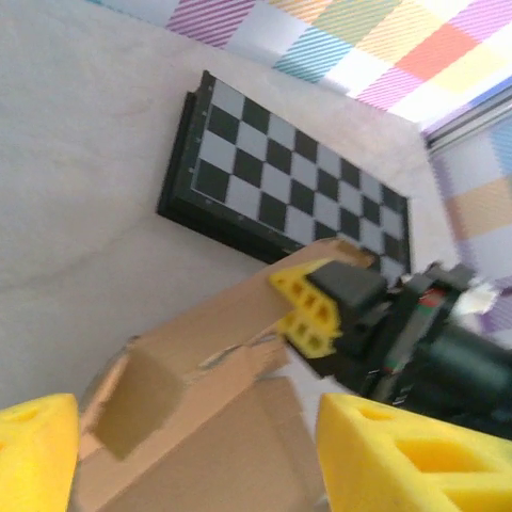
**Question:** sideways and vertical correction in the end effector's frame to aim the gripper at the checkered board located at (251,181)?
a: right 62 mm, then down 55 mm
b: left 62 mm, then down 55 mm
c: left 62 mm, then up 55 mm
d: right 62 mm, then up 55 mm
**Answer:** a: right 62 mm, then down 55 mm

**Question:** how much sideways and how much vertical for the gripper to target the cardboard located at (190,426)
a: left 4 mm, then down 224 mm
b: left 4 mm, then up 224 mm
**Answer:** a: left 4 mm, then down 224 mm

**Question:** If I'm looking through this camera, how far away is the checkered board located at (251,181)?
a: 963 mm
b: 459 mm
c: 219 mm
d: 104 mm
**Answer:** b: 459 mm

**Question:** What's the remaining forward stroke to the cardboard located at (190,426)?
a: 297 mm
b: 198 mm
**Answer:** b: 198 mm

